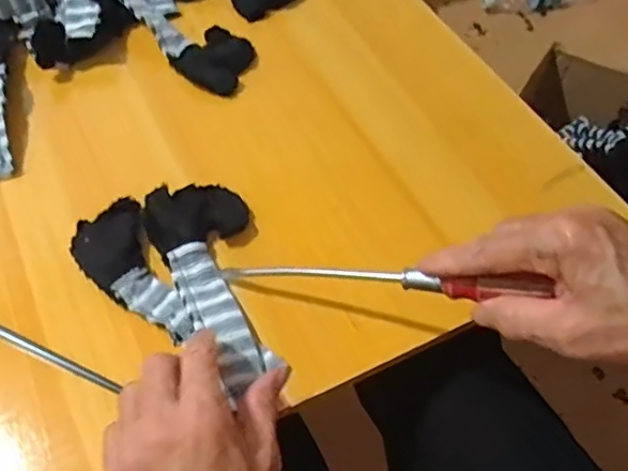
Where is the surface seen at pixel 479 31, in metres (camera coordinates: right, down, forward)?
(0.358, -0.441, 1.393)

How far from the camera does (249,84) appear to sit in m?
0.573

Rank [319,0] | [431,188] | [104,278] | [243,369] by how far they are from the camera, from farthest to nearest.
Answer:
[319,0]
[431,188]
[104,278]
[243,369]

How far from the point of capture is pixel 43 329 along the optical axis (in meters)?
0.436

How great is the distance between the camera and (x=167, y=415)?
1.076ft

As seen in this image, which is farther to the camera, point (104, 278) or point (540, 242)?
point (104, 278)

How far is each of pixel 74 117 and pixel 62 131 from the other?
0.019 m

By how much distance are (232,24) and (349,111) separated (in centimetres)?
16.2

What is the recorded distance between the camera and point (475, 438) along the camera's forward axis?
462 mm

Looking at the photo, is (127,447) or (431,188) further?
(431,188)

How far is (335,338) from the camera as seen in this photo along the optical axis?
43.5cm

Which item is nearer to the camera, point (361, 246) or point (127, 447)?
point (127, 447)

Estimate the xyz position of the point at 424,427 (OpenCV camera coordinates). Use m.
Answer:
(0.081, 0.141, 0.471)

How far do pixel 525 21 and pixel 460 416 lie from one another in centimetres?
115.2

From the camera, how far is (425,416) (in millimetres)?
472

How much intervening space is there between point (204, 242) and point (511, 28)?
114.8 cm

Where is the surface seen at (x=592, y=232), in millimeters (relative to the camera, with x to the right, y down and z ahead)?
(130, -1, 304)

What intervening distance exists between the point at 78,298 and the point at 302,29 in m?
0.339

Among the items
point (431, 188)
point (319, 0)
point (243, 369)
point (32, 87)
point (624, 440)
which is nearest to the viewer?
point (243, 369)

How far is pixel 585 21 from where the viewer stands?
141.1 cm

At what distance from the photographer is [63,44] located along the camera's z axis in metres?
0.572

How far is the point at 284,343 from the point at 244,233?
3.75 inches

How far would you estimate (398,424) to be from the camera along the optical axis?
477 millimetres
